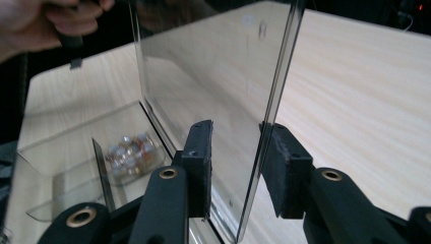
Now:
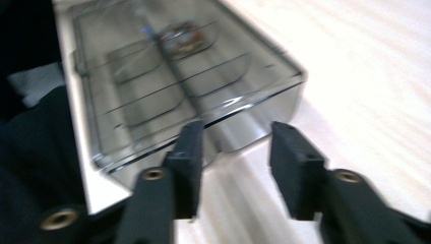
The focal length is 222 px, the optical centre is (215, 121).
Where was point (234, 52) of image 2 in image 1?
hidden
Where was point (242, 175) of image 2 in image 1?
out of view
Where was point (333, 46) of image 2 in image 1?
hidden
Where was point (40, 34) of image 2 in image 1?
hidden
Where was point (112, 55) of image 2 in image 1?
[57, 179]
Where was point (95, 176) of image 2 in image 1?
out of view
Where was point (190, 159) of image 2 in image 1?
on the gripper
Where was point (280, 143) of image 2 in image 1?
on the gripper
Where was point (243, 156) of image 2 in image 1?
out of view
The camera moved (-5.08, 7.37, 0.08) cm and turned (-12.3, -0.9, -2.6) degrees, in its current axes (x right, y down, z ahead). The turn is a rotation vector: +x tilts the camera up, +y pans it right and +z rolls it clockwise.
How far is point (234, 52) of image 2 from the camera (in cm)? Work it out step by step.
Match in image 1: hidden, so can't triangulate
Depth by eye ≈ 22.3 cm
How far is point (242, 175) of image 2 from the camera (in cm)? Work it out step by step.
Match in image 1: out of view, so can't triangulate
Depth by eye ≈ 14.7 cm
